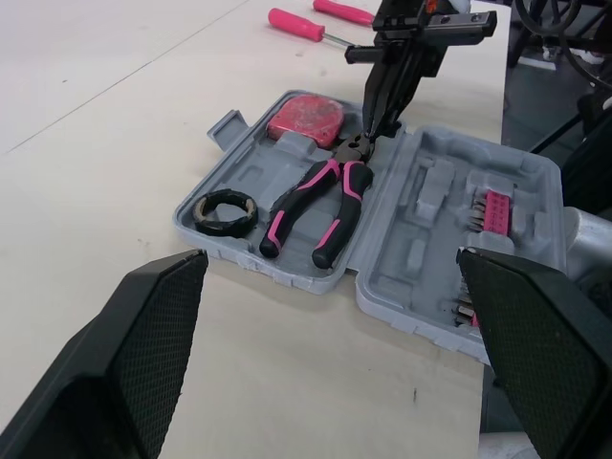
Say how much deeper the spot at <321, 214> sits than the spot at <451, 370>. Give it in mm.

approximately 71 millimetres

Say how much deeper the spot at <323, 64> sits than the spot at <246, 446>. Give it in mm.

approximately 273 millimetres

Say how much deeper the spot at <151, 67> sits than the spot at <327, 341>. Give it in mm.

approximately 217 millimetres

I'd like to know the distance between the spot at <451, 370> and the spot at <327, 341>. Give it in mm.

approximately 70 millimetres

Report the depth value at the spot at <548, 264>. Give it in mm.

approximately 240 millimetres

